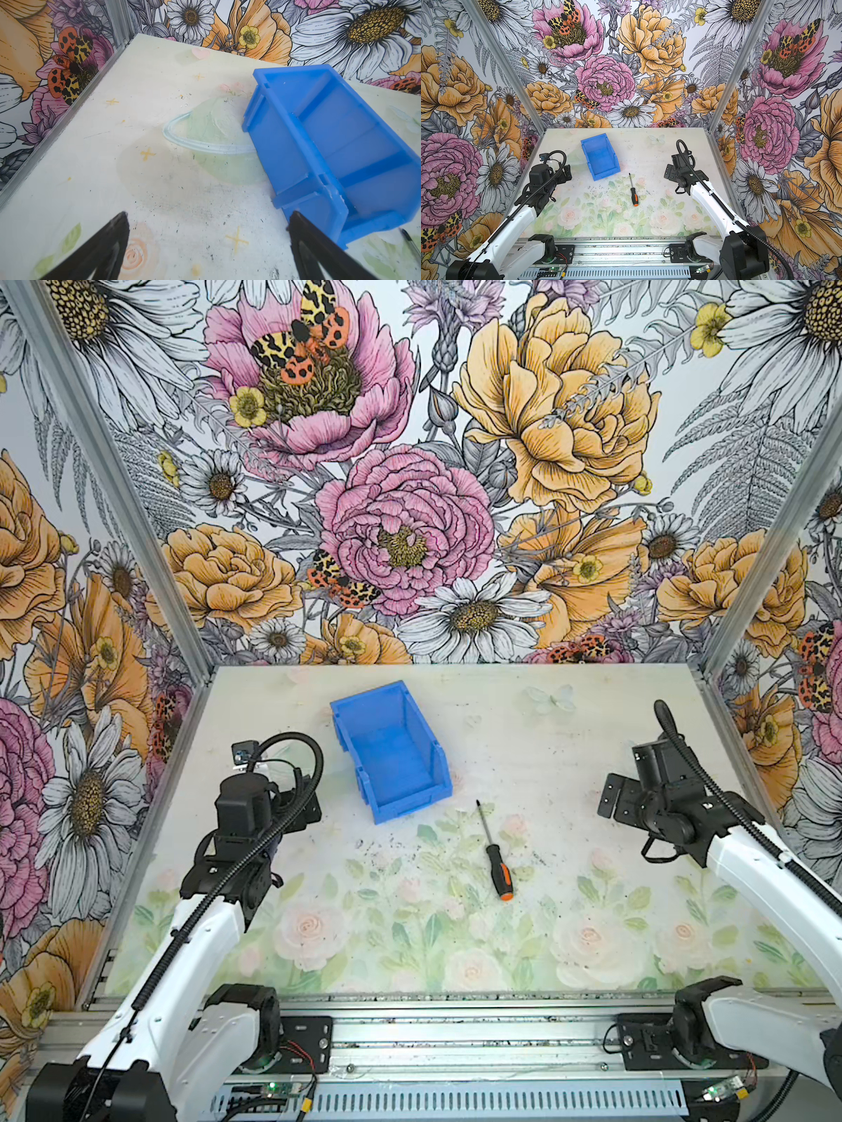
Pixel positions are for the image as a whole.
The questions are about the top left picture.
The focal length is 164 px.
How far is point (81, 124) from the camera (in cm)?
30.4
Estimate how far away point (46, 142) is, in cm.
31.9
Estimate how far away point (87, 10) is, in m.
0.363
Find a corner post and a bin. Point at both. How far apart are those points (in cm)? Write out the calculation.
Corner post: at (120, 14), depth ~ 44.6 cm
Bin: at (273, 145), depth ~ 26.1 cm
Offset across the image ~ 47.0 cm
Depth offset = 44.6 - 26.1 = 18.5 cm
Distance = sqrt(offset across the image**2 + depth offset**2) = sqrt(47.0**2 + 18.5**2) = 50.5 cm
